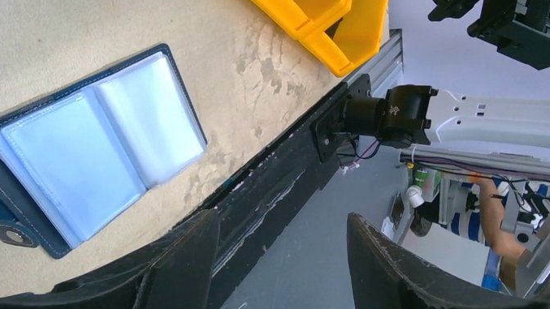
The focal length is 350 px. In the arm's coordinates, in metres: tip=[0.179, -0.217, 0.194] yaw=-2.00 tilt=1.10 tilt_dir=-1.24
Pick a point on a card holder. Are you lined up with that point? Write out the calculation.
Card holder: at (52, 206)
Where the gripper would land if lowered vertically: (81, 166)
Gap right in the picture ≈ -0.021 m
Gap up in the picture ≈ -0.024 m
Picture right, in the arm's axes = (cos(yaw), sin(yaw)) = (cos(-2.00), sin(-2.00)) = (-0.416, -0.909)
Picture up, in the arm's axes = (-sin(yaw), cos(yaw)) = (0.909, -0.416)
Move = gap right * picture right + gap up * picture up = -0.021 * (-0.416, -0.909) + (-0.024) * (0.909, -0.416) = (-0.013, 0.029) m
New position = tip + move = (0.179, -0.217) + (-0.013, 0.029) = (0.166, -0.188) m
Length of the move = sqrt((-0.013)^2 + 0.029^2) = 0.032 m
Lined up (within 0.02 m)? 0.032 >= 0.02, so no
